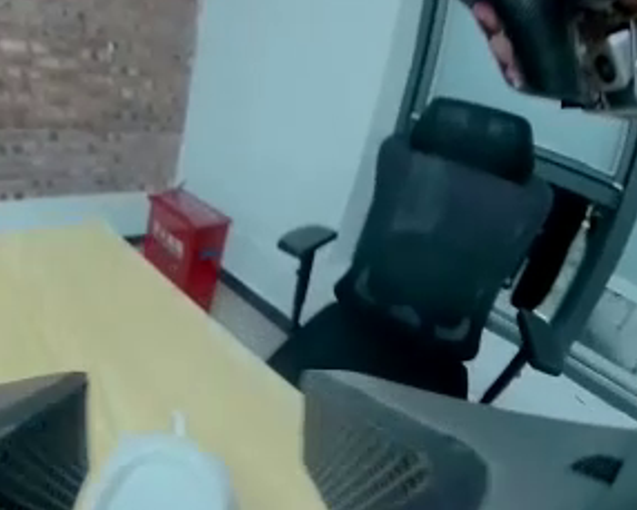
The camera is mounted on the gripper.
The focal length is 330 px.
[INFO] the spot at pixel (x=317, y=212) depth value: 5 feet
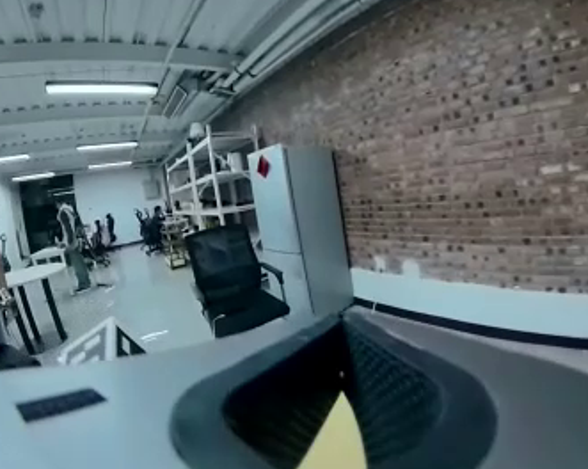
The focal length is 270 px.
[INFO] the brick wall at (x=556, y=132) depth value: 3 feet
